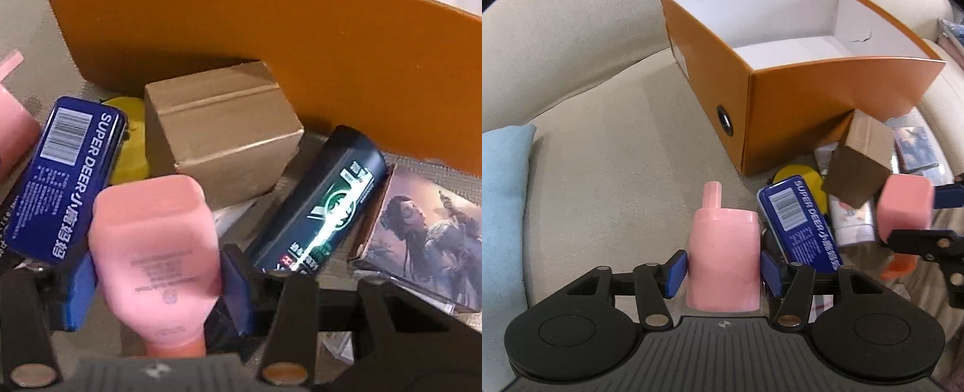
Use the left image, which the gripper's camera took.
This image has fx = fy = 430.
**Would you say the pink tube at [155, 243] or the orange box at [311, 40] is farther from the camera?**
orange box

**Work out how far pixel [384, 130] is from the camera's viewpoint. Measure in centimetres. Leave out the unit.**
22.3

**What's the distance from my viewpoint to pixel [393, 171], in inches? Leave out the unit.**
8.6

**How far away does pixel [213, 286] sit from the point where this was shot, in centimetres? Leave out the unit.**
13.0

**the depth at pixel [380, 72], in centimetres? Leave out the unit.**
17.9

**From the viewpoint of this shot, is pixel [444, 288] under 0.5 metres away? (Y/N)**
Y

